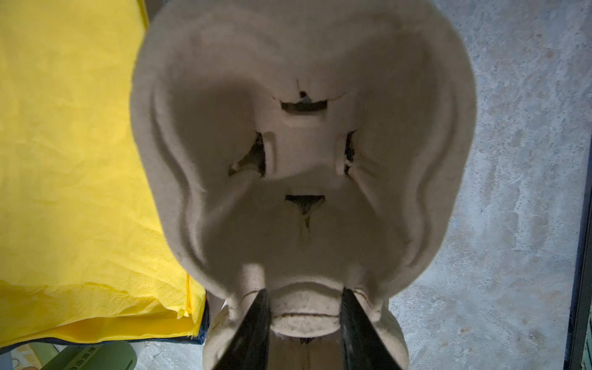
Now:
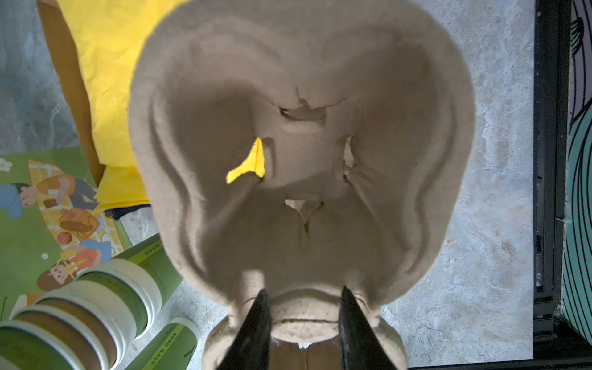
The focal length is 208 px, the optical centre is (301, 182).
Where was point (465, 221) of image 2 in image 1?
[485, 308]
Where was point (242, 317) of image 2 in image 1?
moved
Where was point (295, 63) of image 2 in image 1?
moved
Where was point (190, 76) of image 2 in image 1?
moved
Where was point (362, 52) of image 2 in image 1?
moved
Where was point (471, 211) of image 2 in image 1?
[493, 298]
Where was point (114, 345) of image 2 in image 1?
out of view
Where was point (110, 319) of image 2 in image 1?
out of view
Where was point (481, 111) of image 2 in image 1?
[515, 180]
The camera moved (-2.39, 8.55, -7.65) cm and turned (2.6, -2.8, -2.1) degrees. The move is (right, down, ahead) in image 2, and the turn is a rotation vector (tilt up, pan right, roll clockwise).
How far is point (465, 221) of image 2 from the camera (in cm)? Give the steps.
In image 1: (485, 308)
Lens distortion: small, but non-square pixels can throw off triangulation
Estimated depth: about 26.6 cm
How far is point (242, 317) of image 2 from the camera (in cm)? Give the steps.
In image 1: it moved, so can't triangulate
Estimated depth: about 8.3 cm
